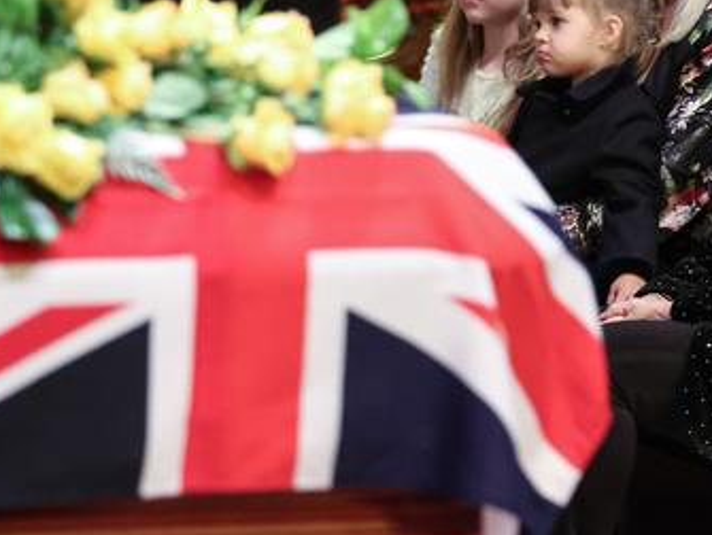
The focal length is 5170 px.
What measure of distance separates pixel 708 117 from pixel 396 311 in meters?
4.47

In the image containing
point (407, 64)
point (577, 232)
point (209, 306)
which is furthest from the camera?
point (407, 64)

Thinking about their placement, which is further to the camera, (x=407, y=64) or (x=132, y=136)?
(x=407, y=64)

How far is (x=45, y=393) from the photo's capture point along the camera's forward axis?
14.3 feet

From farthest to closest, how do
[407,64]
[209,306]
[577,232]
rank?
1. [407,64]
2. [577,232]
3. [209,306]

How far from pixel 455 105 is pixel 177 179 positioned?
16.8 feet

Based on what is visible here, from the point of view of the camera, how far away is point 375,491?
4599 millimetres

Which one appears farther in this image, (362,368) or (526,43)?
(526,43)

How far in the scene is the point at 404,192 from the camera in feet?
14.9

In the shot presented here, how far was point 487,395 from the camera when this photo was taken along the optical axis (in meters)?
4.50

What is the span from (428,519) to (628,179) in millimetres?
4054

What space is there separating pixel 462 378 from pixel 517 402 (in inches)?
3.9

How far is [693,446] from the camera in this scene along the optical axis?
8108mm

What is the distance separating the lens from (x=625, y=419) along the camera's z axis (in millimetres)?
8101

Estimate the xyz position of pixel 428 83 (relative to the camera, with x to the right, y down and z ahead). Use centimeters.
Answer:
(14, -35, 982)

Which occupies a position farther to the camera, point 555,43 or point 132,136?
point 555,43

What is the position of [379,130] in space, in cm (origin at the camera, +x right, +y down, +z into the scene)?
(2, -12, 460)

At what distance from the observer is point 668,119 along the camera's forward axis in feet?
29.4

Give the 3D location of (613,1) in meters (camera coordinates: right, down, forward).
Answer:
(0.44, -0.46, 8.93)

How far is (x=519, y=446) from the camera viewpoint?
456 centimetres

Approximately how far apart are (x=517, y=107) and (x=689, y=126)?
372mm

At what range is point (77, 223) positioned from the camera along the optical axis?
174 inches

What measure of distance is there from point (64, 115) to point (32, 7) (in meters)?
0.15
